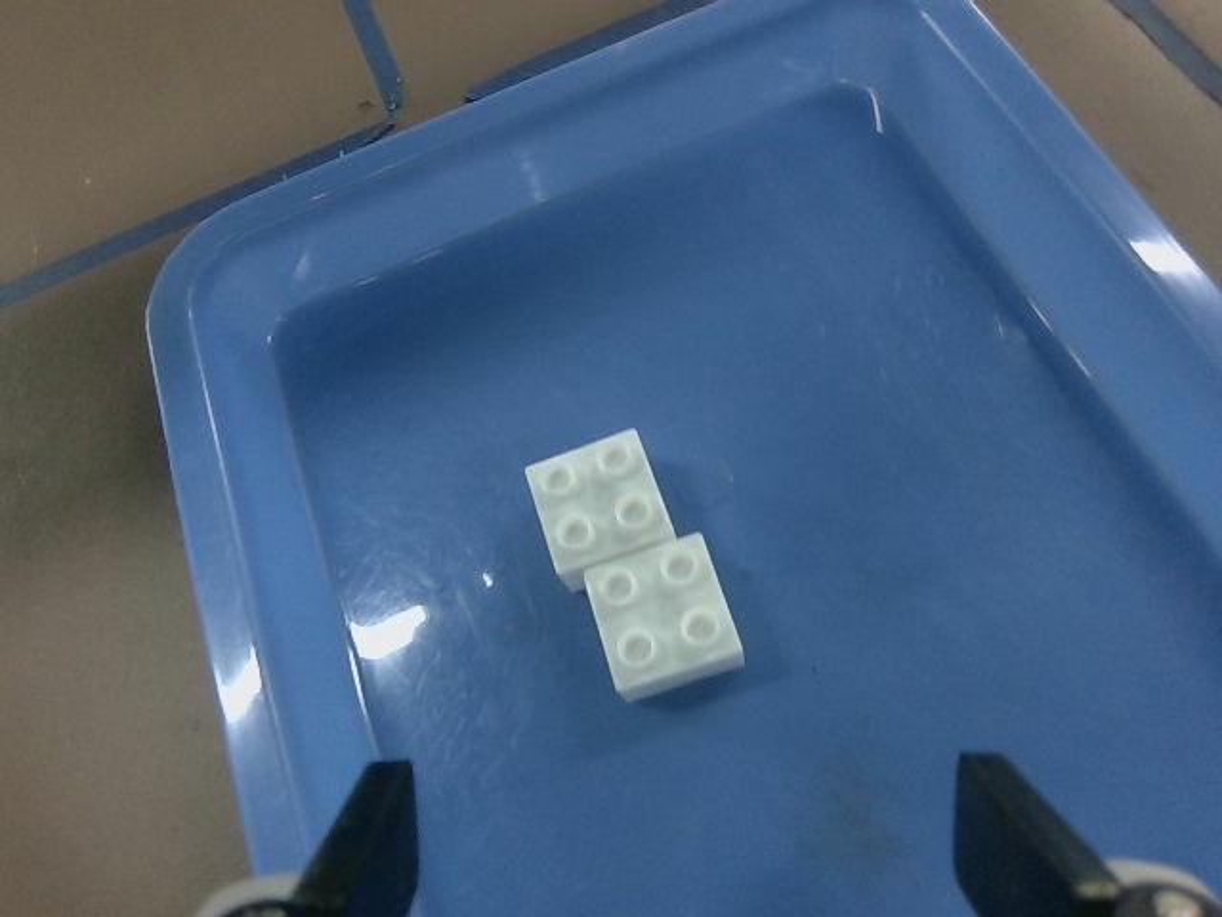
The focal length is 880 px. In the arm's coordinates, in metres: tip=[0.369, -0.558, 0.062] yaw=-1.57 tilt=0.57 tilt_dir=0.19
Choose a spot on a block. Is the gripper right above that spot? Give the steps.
Block: at (669, 631)
Where the gripper would land: (699, 813)
Offset right in the image: about -0.004 m
Offset up in the image: about 0.038 m
Image right, in the arm's axes = (cos(yaw), sin(yaw)) = (cos(-1.57), sin(-1.57)) = (0.001, -1.000)
Image up, in the arm's axes = (-sin(yaw), cos(yaw)) = (1.000, 0.001)
Move = offset right * image right + offset up * image up = -0.004 * (0.001, -1.000) + 0.038 * (1.000, 0.001) = (0.038, 0.004) m
New position = tip + move = (0.369, -0.558) + (0.038, 0.004) = (0.407, -0.554) m
Distance to move = sqrt(0.038^2 + 0.004^2) = 0.038 m
Lined up (within 0.02 m)? 0.038 >= 0.02, so no
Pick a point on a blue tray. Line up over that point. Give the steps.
Blue tray: at (808, 243)
Where the gripper would land: (699, 813)
Offset right in the image: about 0.043 m
Offset up in the image: about 0.162 m
Image right, in the arm's axes = (cos(yaw), sin(yaw)) = (cos(-1.57), sin(-1.57)) = (0.001, -1.000)
Image up, in the arm's axes = (-sin(yaw), cos(yaw)) = (1.000, 0.001)
Move = offset right * image right + offset up * image up = 0.043 * (0.001, -1.000) + 0.162 * (1.000, 0.001) = (0.162, -0.043) m
New position = tip + move = (0.369, -0.558) + (0.162, -0.043) = (0.531, -0.601) m
Distance to move = sqrt(0.162^2 + (-0.043)^2) = 0.168 m
Already lined up (within 0.02 m)? 0.168 >= 0.02, so no
